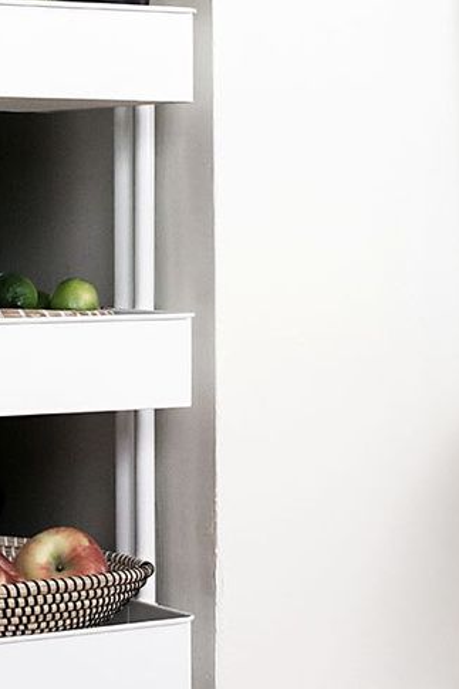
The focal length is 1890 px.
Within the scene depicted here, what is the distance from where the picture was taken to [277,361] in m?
2.06

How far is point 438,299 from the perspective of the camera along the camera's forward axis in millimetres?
2176

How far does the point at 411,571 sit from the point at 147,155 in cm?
56

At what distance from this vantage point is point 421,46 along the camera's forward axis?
2158 mm

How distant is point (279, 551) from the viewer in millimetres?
2072

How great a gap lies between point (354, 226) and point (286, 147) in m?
0.12

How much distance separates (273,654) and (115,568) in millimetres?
224

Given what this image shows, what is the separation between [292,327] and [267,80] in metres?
0.27

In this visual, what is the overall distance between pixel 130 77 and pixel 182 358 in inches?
11.6

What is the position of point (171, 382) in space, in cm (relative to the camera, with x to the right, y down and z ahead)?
(-6, 4, 195)

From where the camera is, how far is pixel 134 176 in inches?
81.6

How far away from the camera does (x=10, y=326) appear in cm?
186

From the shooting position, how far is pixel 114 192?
2136 mm

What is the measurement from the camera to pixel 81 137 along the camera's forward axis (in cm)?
227

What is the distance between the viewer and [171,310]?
2.09 m

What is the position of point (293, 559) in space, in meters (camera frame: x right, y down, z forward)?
(0.07, 0.23, 2.08)

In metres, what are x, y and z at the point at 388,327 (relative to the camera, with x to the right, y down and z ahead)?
(0.18, -0.02, 2.14)

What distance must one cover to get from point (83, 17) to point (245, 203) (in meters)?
0.28
